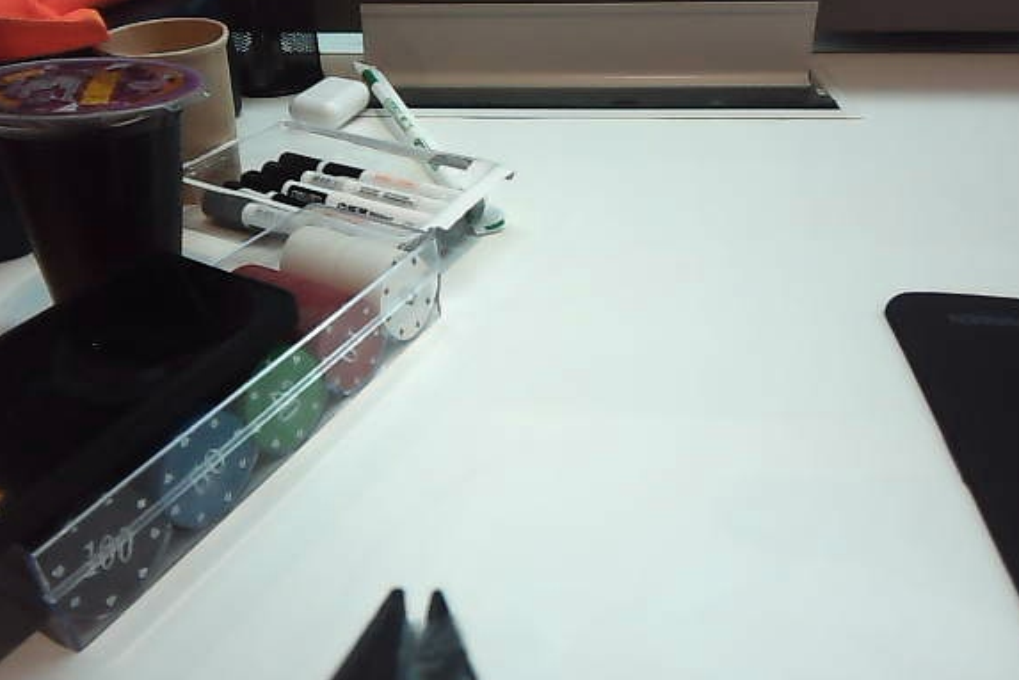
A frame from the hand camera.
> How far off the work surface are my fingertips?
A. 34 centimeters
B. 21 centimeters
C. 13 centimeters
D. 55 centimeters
C
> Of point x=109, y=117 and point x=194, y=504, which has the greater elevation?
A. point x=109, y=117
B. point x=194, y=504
A
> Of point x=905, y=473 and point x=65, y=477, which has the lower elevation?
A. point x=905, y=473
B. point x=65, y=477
A
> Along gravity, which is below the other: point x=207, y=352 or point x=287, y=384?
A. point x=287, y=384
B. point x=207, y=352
A
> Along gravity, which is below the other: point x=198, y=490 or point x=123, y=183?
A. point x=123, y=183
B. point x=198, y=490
B
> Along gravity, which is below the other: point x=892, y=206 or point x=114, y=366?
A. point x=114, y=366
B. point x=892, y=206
B
